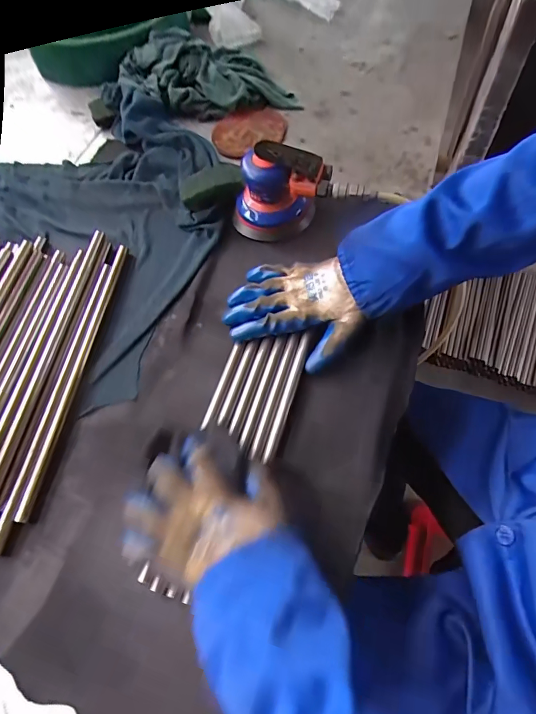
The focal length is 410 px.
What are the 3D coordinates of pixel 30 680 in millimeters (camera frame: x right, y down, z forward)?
(-200, 272, 342)

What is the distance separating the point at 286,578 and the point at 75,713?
8.65 inches

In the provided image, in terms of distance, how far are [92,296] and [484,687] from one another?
58.8cm

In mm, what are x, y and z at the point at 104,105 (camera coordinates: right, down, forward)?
(-280, -430, 698)

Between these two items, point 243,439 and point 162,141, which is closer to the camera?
point 243,439

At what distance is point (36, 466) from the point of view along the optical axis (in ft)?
1.378

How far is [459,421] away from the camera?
582 millimetres

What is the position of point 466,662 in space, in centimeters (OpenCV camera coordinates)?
(18.8, 29.0, 38.8)

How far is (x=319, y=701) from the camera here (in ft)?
0.756

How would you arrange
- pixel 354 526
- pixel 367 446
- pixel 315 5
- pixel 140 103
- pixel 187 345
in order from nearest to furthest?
1. pixel 354 526
2. pixel 367 446
3. pixel 187 345
4. pixel 140 103
5. pixel 315 5

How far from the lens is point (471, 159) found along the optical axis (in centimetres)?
61.2

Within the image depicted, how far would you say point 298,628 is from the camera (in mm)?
258

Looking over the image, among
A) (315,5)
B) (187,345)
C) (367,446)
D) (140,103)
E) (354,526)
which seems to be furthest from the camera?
(315,5)

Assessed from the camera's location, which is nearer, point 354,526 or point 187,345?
point 354,526

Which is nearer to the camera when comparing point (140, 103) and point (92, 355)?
point (92, 355)

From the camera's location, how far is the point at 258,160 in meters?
0.490

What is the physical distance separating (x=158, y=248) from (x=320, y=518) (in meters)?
0.402

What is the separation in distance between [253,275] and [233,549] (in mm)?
315

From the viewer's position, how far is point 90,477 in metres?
0.419

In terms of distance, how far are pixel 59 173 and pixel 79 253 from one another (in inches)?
7.96

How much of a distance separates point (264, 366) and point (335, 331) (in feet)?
0.300

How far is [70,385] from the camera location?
476 mm

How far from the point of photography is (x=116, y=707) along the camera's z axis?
32.8cm
